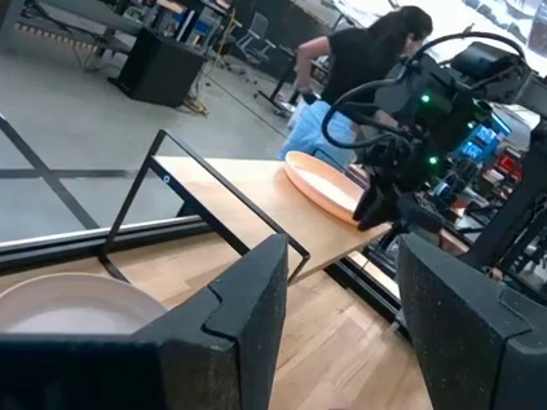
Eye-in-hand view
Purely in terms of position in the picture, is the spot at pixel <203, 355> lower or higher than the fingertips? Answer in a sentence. In the picture, the spot at pixel <203, 355> appears lower than the fingertips.
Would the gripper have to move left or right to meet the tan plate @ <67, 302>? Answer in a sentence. The side of the gripper that the tan plate @ <67, 302> is on is the left.
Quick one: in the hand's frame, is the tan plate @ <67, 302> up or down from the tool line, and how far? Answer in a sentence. According to the wrist camera, the tan plate @ <67, 302> sits relative to the claw's center line at 0.193 meters down.
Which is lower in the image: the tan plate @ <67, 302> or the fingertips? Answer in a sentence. The tan plate @ <67, 302> is lower in the image.
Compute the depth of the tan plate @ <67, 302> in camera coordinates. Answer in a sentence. The tan plate @ <67, 302> appears at a camera distance of 0.405 meters.
